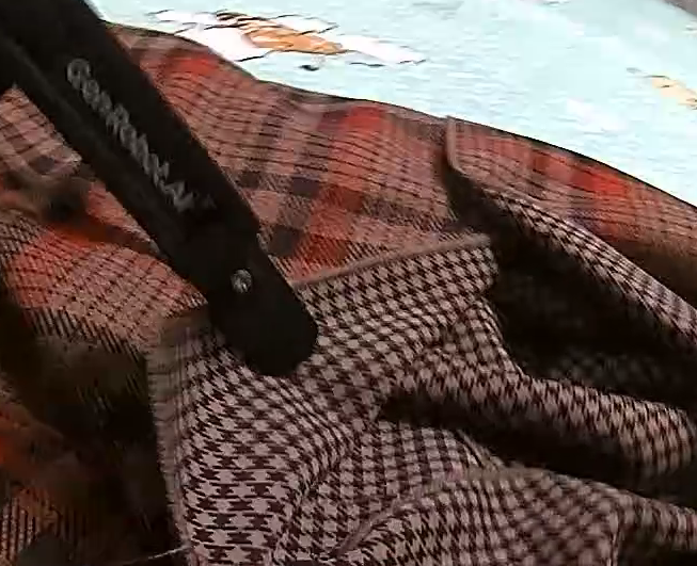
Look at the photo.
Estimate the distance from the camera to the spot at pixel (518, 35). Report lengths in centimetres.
Estimated at 77.1 centimetres.
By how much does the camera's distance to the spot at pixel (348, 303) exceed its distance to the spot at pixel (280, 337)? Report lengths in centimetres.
By about 5.3 centimetres.
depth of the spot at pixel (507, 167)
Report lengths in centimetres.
The camera is 32.8 centimetres from the spot at pixel (507, 167).
